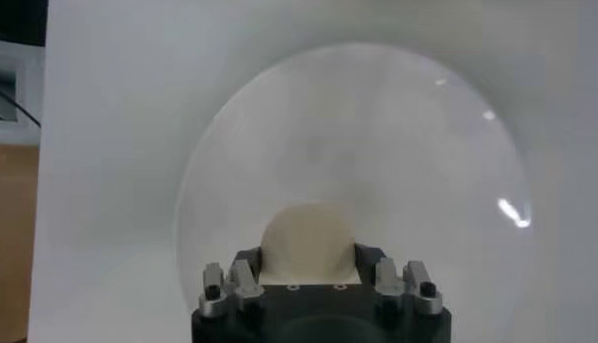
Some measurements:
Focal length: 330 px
the surface at (541,308) or the surface at (161,311) in front	the surface at (161,311)
distance the surface at (565,207) to the surface at (541,308)	106 mm
the surface at (50,195) distance to camera	251 mm
measured depth of the surface at (243,104)	252 mm
farther from viewpoint the surface at (565,207) vs the surface at (162,199)	the surface at (565,207)
the surface at (586,30) distance to camera	331 mm
distance between the surface at (161,311) and the surface at (586,30)	481 mm
